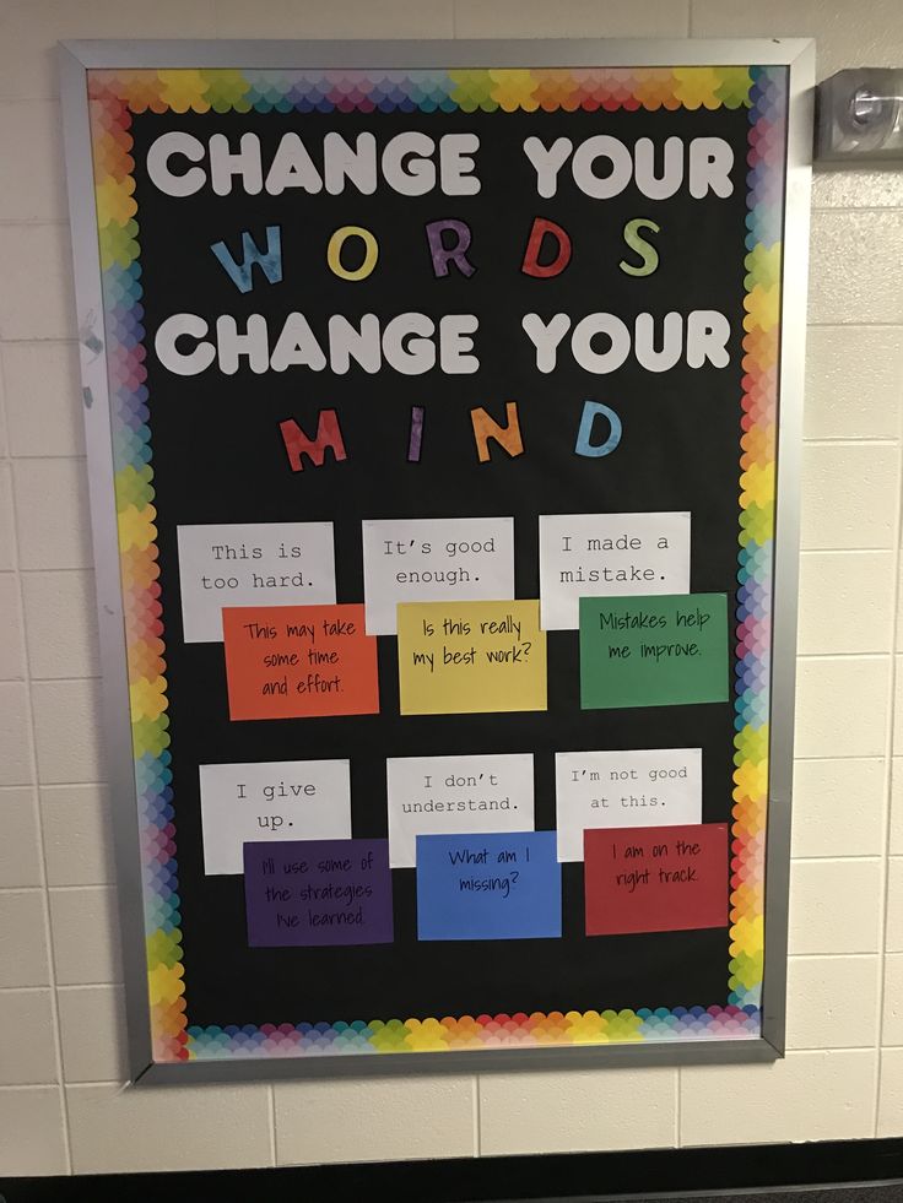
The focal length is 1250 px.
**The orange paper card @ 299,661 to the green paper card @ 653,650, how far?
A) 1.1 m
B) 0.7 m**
B)

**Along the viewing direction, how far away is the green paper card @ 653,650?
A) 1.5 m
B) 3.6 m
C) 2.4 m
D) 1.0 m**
C)

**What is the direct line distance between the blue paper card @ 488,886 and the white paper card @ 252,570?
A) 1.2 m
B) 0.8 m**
B)

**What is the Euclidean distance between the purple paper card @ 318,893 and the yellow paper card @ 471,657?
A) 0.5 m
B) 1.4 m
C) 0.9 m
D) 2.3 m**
A)

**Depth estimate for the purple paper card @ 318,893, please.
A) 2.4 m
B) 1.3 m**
A)

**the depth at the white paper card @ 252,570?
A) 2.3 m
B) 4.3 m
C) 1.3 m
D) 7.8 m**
A)

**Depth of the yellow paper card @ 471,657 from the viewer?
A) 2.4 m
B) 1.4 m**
A)

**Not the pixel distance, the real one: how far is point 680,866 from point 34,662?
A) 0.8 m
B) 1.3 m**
B)

